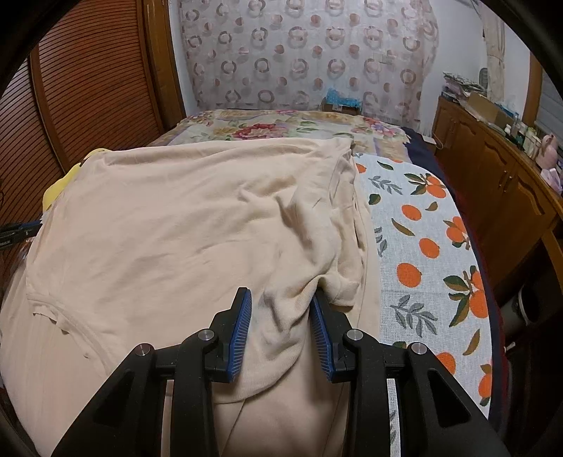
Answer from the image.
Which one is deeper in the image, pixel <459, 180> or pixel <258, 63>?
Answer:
I think pixel <258, 63>.
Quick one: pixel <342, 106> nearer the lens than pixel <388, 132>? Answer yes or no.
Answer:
no
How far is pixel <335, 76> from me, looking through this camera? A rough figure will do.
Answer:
1.5 m, roughly.
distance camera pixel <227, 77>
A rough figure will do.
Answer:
1.6 m from the camera.
